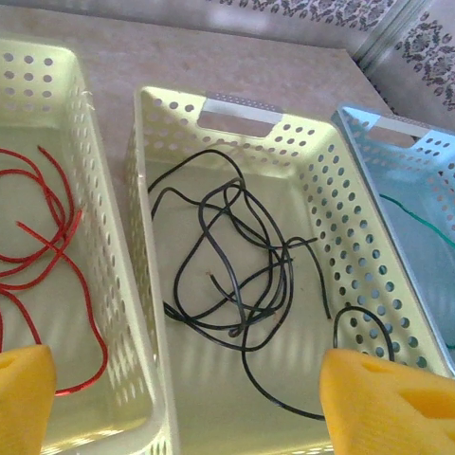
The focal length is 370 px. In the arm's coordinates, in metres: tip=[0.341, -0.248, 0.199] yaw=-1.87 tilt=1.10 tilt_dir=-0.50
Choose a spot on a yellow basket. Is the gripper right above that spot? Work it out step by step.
Yellow basket: at (300, 171)
Going straight down, the gripper lands at: (80, 437)
Gap right in the image ≈ 0.192 m
Gap up in the image ≈ 0.265 m
Image right, in the arm's axes = (cos(yaw), sin(yaw)) = (cos(-1.87), sin(-1.87)) = (-0.295, -0.956)
Image up, in the arm's axes = (-sin(yaw), cos(yaw)) = (0.956, -0.295)
Move = gap right * image right + gap up * image up = 0.192 * (-0.295, -0.956) + 0.265 * (0.956, -0.295) = (0.197, -0.262) m
New position = tip + move = (0.341, -0.248) + (0.197, -0.262) = (0.538, -0.510) m
Length of the move = sqrt(0.197^2 + (-0.262)^2) = 0.328 m
Lined up (within 0.02 m)? 0.328 >= 0.02, so no
